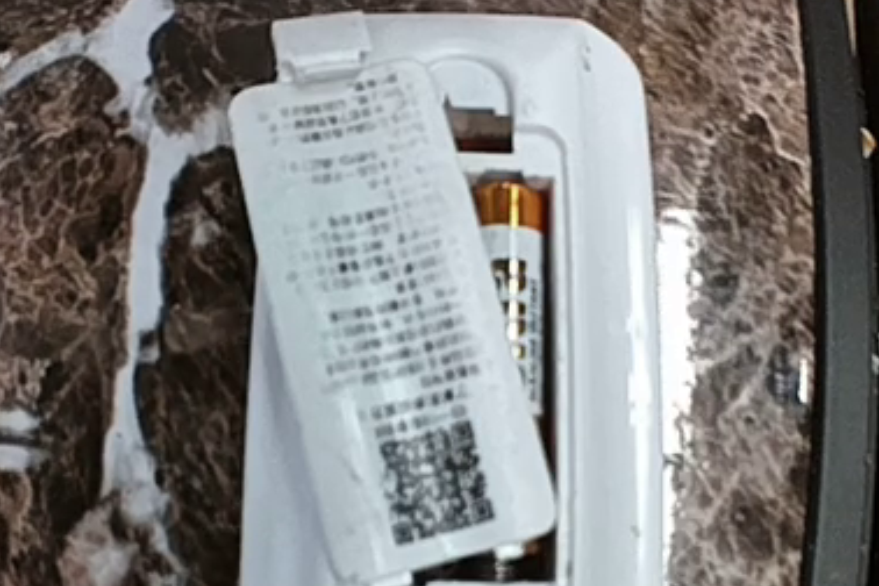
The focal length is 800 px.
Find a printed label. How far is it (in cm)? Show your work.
Position in the image: (426, 461)
Edges: (280, 343), (492, 288)
Size in pixels = sqrt((492 - 280)^2 + (343 - 288)^2) = 219 px
True size: about 2.3 cm
Distance from the camera = focal length * true size / size in pixels = 800 * 2.3 / 219 = 8.4 cm
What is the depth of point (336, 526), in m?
0.08
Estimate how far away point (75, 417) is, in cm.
10.6
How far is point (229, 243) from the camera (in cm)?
11.0
